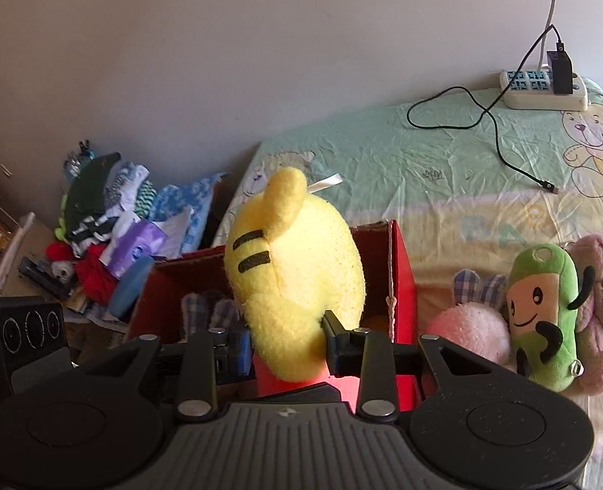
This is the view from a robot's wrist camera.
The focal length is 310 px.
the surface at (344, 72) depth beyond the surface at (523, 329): 32.4 cm.
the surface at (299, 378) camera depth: 11.6 cm.
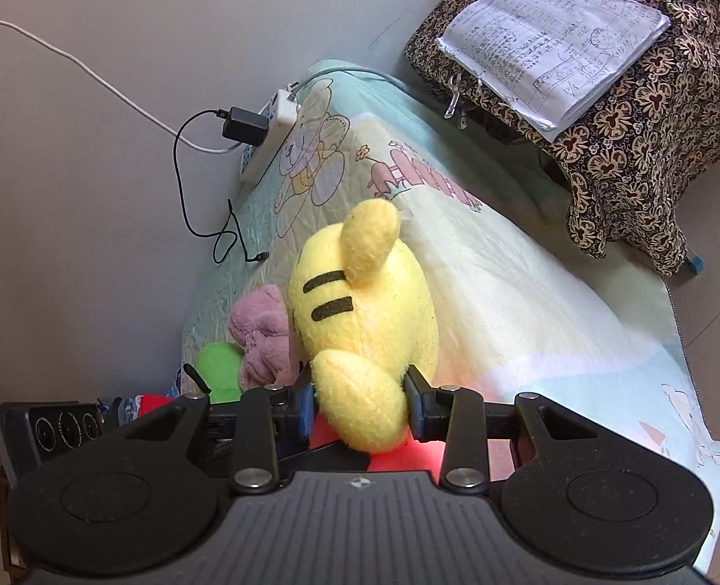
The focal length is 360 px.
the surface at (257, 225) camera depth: 53.4 cm.
